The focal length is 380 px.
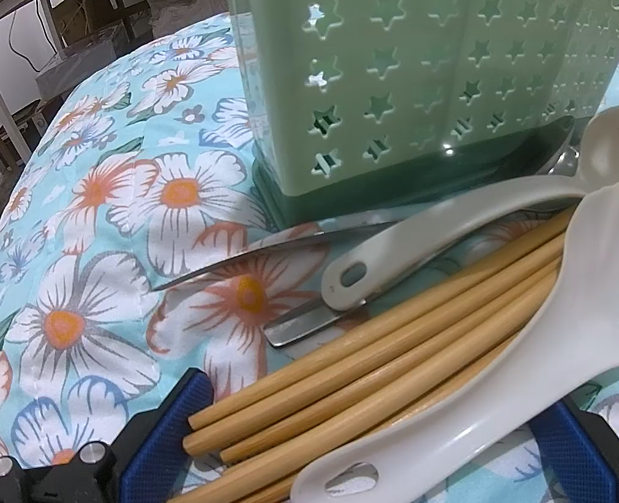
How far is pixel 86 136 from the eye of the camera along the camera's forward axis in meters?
0.234

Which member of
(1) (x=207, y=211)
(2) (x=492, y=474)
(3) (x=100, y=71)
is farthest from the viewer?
(3) (x=100, y=71)

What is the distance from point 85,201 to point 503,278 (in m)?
0.186

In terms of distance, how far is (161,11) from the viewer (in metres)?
1.083

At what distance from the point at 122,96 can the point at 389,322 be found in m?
0.284

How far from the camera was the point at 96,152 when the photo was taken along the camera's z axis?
0.206 m

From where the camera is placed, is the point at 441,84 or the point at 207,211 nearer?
the point at 441,84

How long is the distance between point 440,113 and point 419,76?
0.80 inches

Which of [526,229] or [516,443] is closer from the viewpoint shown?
[516,443]

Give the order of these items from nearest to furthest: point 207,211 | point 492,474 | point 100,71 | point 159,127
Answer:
point 492,474 → point 207,211 → point 159,127 → point 100,71

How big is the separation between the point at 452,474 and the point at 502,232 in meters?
0.085

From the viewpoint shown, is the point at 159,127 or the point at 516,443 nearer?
the point at 516,443

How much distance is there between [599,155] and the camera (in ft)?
0.415

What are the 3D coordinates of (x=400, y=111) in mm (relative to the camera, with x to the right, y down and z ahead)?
(29, -47, 117)

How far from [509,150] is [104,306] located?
0.184 m

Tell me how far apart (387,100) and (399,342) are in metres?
0.075

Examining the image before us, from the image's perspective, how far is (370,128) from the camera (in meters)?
0.119

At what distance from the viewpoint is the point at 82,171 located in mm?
193

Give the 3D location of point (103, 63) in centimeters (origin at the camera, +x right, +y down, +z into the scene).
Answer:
(-67.8, -60.0, 96.6)

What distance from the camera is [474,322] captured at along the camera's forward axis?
0.093 metres

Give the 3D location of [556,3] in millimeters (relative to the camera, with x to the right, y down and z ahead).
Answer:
(86, -96, 95)

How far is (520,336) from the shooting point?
85 mm

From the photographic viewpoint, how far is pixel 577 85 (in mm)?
135
